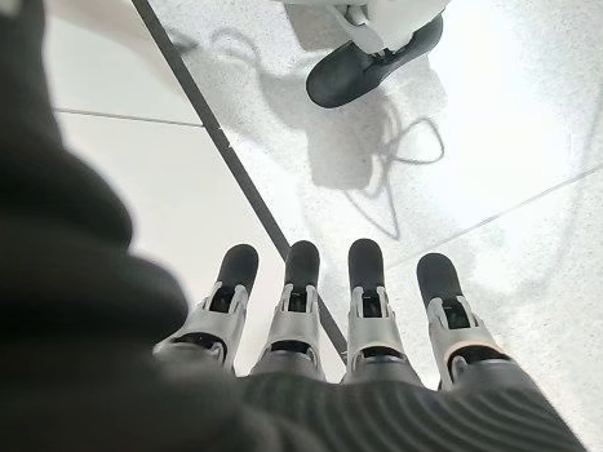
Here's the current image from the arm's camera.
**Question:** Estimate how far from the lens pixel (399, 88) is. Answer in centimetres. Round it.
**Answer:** 53

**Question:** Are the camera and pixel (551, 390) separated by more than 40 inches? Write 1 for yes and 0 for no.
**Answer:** 0

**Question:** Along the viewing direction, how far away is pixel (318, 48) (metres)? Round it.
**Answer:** 0.55

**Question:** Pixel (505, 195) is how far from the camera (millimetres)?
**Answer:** 509

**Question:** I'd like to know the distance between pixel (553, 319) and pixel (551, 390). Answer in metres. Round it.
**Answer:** 0.11

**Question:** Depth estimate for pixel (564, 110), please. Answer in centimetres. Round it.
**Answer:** 48

